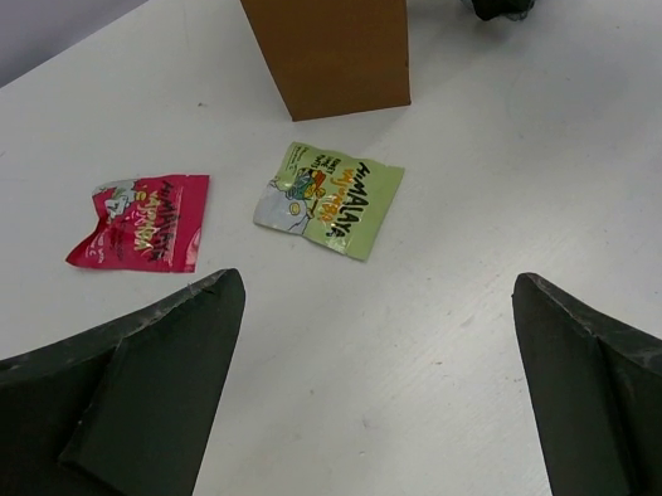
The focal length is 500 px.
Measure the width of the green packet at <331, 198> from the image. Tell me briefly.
10.1 centimeters or so.
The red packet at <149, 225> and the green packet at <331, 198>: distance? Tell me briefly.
It comes to 15.7 centimeters.
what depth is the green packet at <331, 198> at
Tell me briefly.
Its depth is about 40.9 centimeters.
